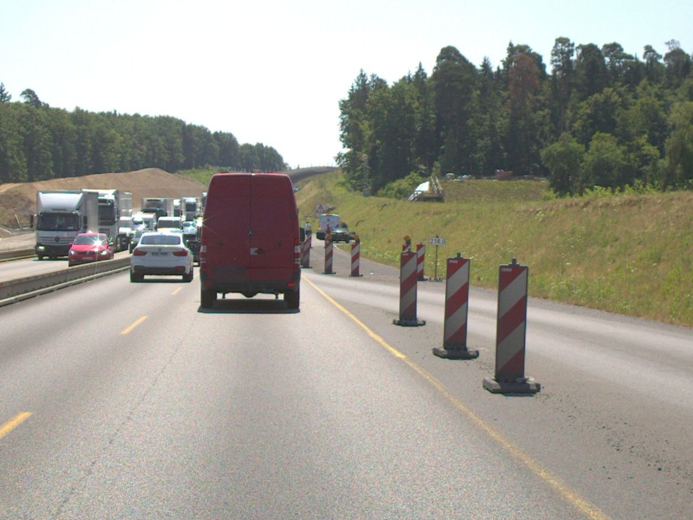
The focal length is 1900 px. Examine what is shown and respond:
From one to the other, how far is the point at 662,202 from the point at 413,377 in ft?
155

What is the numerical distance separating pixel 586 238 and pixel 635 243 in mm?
9963

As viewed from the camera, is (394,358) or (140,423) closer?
(140,423)

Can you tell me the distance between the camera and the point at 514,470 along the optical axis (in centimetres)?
1207

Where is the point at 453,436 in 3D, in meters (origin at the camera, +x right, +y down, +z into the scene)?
(0.79, 1.30, 14.18)

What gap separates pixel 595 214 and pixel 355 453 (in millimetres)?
63236

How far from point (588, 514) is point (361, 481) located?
1816mm

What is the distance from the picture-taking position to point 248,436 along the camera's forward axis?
13.8m

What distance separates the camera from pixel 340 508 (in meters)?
10.5

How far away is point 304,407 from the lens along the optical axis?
16355 millimetres

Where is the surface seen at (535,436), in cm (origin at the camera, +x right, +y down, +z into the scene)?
(140, 130, 1409)

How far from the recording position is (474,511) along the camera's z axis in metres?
10.3

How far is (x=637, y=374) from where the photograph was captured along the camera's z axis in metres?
20.4

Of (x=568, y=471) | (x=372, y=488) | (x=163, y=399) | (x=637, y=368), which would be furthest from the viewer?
(x=637, y=368)

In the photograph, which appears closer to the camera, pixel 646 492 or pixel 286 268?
pixel 646 492

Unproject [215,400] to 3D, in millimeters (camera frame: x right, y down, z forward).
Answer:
(-1167, 1239, 16832)

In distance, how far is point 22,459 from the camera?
12330mm

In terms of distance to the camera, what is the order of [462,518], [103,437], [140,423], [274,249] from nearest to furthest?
[462,518] < [103,437] < [140,423] < [274,249]

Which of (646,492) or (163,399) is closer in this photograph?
(646,492)

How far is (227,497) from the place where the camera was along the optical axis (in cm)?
1072

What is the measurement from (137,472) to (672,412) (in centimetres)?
601

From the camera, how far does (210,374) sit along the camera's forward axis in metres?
19.3

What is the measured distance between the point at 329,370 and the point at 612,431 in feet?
20.7
